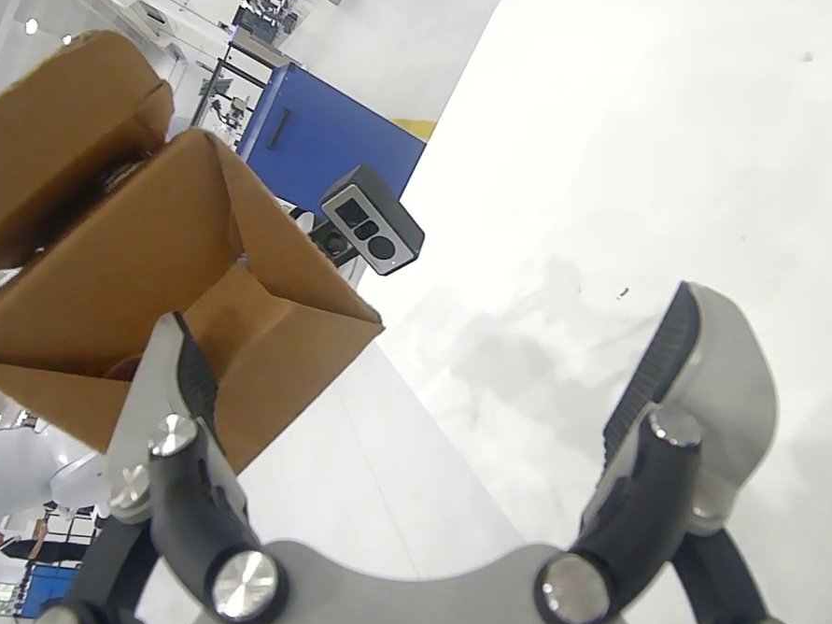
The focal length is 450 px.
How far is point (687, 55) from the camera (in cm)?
38.7
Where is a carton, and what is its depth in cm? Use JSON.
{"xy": [124, 228], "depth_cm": 11.9}
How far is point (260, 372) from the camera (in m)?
0.147
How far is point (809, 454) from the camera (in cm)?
23.1
